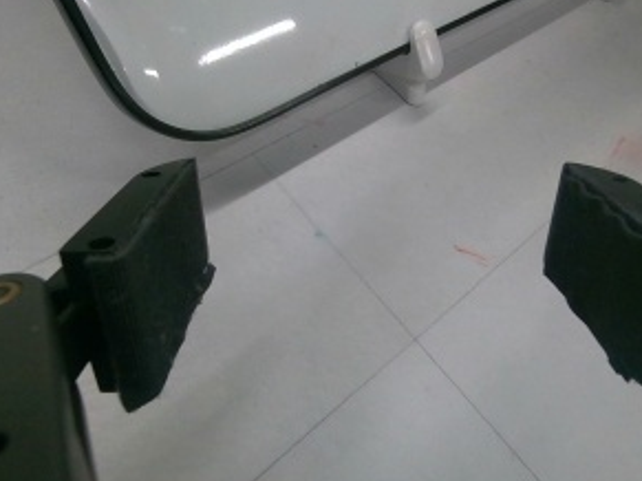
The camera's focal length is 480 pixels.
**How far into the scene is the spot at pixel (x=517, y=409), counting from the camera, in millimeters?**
Approx. 152 mm.

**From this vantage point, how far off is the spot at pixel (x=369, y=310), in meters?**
Approx. 0.162 m.

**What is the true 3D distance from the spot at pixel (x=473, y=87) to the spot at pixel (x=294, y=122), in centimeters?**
Approx. 9.1 cm.

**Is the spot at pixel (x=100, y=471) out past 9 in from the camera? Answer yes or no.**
No.

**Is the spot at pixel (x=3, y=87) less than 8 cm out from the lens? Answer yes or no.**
No.

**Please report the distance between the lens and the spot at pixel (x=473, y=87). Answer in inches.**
Approx. 8.8 in.

